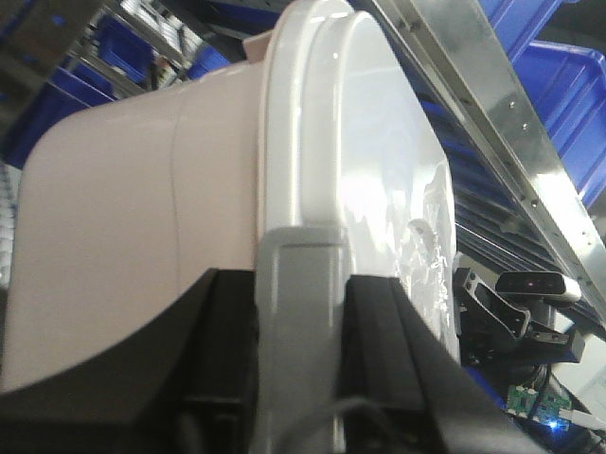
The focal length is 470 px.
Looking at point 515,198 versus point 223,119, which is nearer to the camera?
point 223,119

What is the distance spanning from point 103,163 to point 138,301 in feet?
0.170

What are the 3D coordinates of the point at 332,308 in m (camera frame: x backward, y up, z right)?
(-0.101, -0.022, 0.009)

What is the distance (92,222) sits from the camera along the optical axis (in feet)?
0.533

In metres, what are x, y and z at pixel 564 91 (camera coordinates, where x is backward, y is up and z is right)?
(-0.826, 0.202, 0.481)

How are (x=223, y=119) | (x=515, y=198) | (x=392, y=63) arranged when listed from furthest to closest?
(x=515, y=198) > (x=392, y=63) > (x=223, y=119)

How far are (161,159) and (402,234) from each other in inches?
3.75

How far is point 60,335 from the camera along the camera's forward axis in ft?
0.519

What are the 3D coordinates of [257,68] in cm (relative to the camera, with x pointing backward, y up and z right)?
(-14.8, 4.4, -1.0)

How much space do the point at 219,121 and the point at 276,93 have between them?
29 millimetres

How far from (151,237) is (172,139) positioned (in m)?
0.033

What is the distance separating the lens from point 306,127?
0.122 meters

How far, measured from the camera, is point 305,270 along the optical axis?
0.104 m

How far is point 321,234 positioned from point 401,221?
3.42 inches

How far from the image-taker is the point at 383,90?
176 mm

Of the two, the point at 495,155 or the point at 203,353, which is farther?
the point at 495,155

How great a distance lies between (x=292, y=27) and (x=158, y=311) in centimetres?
9.3

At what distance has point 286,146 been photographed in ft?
0.386

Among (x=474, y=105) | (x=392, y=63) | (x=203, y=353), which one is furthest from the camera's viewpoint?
(x=474, y=105)

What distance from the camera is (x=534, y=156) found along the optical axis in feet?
2.516

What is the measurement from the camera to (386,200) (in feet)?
0.557

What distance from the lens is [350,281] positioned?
0.106 m

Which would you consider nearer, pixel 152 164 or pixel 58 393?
pixel 58 393
